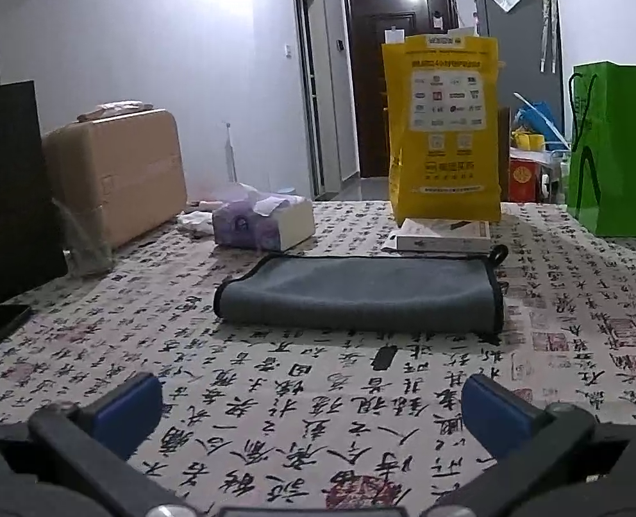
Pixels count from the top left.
[request] How much larger is the depth of the spot at pixel <354, 65> than that of the spot at pixel <286, 344> in feet? Round it.
[reply] 14 ft.
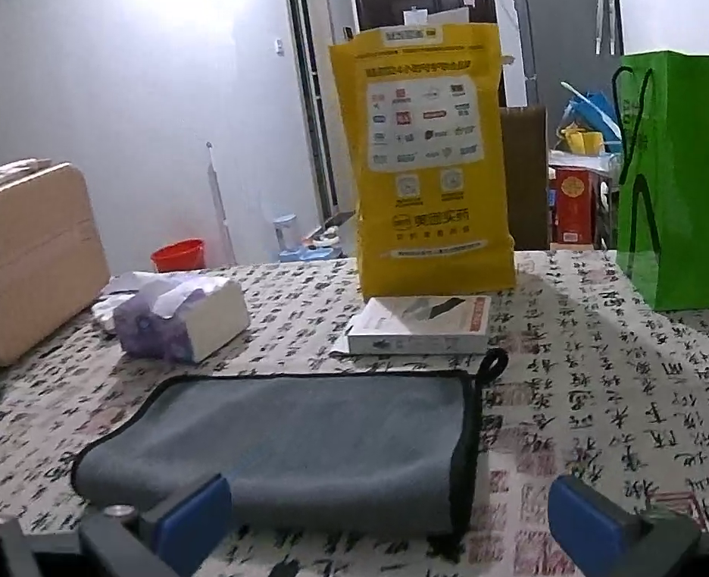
[request] How much larger is the depth of the spot at pixel <335, 224> than that of the spot at pixel <266, 204> in feet? Round it.
[reply] 3 ft.
